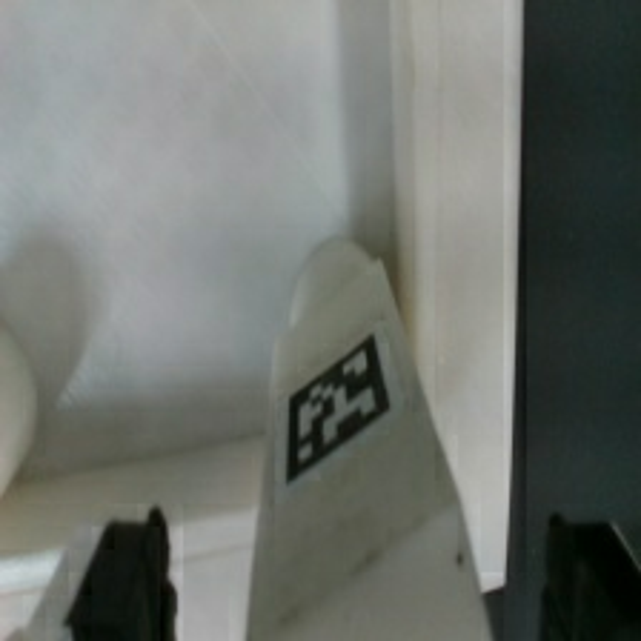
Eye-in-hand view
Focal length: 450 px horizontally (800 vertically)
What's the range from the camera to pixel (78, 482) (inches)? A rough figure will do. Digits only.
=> 6
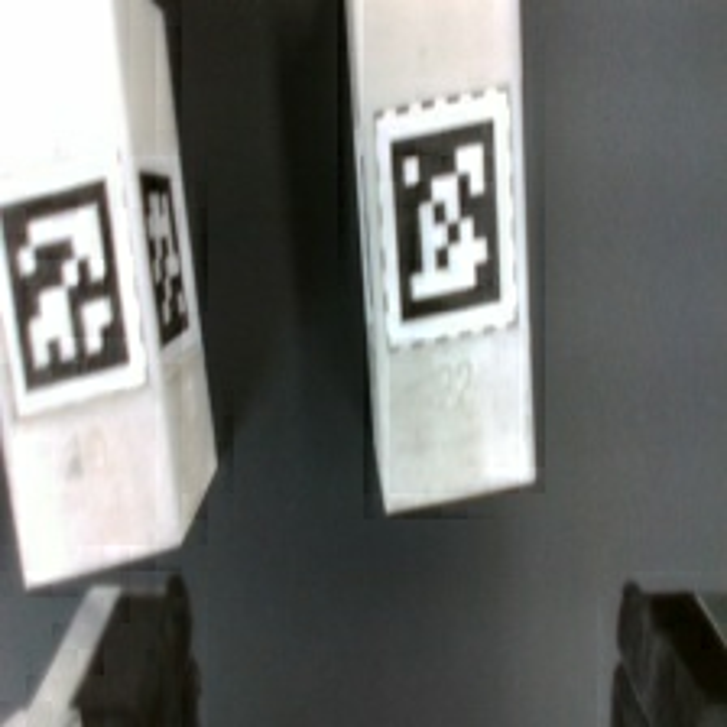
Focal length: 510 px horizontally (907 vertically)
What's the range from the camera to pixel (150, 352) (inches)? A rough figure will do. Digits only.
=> 4
